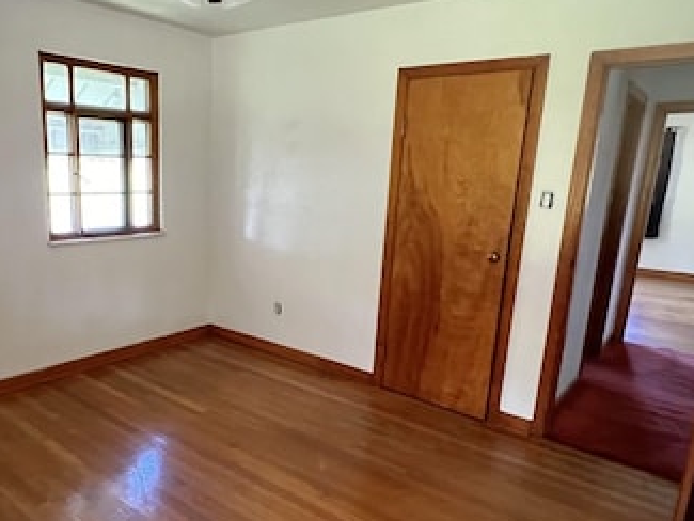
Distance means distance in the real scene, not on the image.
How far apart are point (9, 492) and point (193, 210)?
2583 millimetres

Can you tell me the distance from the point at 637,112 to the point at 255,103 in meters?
2.71

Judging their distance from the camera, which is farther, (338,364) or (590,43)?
(338,364)

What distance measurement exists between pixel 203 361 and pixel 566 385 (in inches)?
97.9

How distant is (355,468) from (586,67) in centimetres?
227

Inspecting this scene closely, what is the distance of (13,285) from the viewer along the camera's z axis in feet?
9.97

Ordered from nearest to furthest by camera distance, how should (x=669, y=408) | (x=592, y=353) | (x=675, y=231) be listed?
(x=669, y=408) < (x=592, y=353) < (x=675, y=231)

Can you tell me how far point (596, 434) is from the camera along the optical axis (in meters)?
3.36

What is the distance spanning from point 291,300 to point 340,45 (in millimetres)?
1768

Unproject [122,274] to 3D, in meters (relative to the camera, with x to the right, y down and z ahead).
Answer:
(-1.66, 0.11, 3.74)

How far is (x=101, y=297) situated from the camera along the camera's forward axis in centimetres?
360

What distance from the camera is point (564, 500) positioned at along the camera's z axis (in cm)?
265

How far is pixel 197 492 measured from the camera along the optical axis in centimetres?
232

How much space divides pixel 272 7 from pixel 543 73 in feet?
5.25

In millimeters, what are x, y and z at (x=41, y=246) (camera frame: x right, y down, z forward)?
(-1950, -84, 3169)

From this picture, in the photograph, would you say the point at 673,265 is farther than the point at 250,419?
Yes

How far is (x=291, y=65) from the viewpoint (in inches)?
152

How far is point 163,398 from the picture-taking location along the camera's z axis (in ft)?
10.6

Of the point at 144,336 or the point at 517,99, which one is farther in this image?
the point at 144,336

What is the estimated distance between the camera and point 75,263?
3406mm

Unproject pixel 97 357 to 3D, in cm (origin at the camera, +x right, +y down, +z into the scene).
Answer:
(-180, 70, 359)

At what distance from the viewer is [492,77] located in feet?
10.5

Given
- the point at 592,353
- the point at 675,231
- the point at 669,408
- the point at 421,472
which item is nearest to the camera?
the point at 421,472
